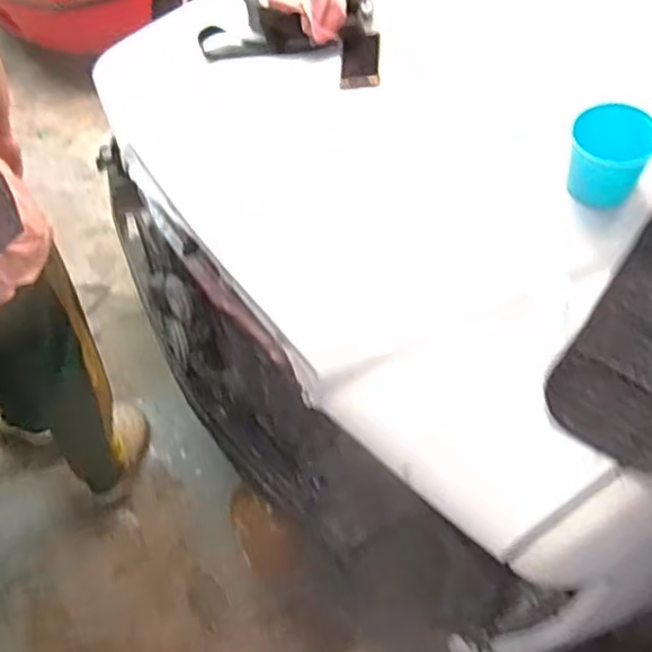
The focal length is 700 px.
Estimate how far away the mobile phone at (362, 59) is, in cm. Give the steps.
Edge pixels: (360, 31), (360, 87)
Real size parallel to the image plane ≈ 10.7 cm
Apparent size = 87 − 31 = 56 px
Depth = focal length × real size ÷ apparent size = 700 × 10.7 ÷ 56 = 133.7 cm
